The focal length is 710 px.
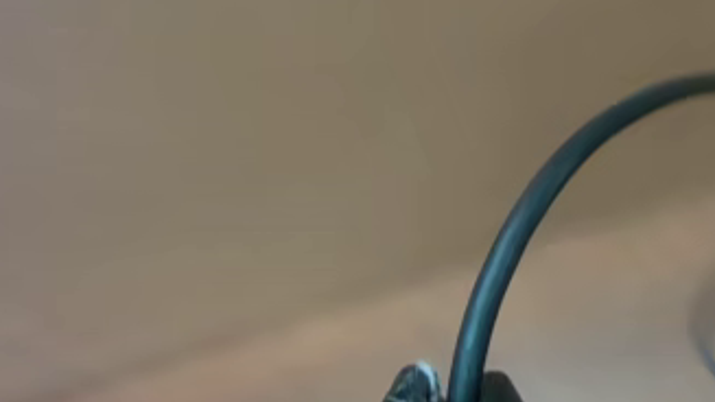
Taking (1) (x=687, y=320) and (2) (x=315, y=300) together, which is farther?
(2) (x=315, y=300)

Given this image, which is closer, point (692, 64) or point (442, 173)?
point (692, 64)

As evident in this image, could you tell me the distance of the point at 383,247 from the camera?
2.022ft

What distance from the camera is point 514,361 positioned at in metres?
0.56

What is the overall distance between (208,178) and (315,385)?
0.21 m

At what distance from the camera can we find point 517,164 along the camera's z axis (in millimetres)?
552

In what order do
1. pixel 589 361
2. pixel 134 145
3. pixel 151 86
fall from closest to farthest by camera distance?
1. pixel 151 86
2. pixel 134 145
3. pixel 589 361

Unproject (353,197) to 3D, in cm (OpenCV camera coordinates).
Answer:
(-0.1, -0.3, 56.2)

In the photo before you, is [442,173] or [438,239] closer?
[442,173]

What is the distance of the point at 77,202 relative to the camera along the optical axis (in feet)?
1.76

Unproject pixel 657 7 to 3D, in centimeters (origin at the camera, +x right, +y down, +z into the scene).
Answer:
(20.1, -12.9, 44.4)

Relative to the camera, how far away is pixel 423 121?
0.51 m

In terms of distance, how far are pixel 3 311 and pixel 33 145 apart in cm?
19.6

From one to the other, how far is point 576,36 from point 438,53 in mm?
95

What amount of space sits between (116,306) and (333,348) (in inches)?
7.22

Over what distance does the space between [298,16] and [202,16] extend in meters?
0.06

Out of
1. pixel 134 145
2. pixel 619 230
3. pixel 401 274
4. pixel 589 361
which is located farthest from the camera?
pixel 401 274

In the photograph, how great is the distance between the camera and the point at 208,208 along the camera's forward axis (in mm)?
556

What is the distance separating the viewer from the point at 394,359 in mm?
605

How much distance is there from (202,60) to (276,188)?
12.9cm

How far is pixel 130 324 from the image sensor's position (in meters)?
0.66

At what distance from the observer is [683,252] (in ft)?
1.83

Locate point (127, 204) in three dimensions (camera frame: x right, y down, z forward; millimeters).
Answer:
(-162, 1, 544)
